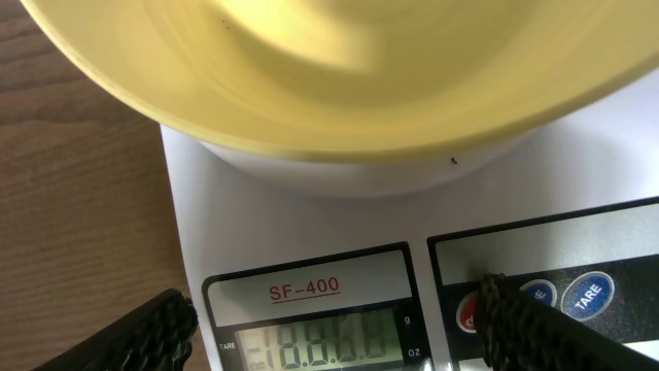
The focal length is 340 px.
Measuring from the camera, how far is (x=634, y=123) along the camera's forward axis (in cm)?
8.9

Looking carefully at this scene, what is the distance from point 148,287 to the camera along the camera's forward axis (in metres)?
0.135

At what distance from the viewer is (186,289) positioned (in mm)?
132

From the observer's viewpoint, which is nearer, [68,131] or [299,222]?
[299,222]

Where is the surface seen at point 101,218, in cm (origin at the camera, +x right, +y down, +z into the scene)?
(-9.8, 1.4, 14.0)

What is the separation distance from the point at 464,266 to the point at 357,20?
74 mm

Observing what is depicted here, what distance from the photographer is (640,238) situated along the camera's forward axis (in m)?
0.089

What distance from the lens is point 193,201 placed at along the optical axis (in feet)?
0.354

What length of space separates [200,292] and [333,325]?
44 millimetres

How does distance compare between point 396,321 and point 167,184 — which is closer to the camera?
point 396,321

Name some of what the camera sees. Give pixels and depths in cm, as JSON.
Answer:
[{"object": "bowl", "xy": [308, 71], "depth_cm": 8.6}, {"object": "scale", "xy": [299, 232], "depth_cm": 10.2}]

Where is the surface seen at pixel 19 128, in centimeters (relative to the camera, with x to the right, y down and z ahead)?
(-14.2, -2.6, 14.9)

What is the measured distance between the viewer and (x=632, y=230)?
0.089 meters

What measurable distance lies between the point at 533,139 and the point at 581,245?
0.105 ft

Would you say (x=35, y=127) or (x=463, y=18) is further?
(x=35, y=127)

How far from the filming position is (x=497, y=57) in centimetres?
7.6

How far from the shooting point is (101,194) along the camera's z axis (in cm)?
14.1

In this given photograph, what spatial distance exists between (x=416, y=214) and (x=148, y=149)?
0.111m
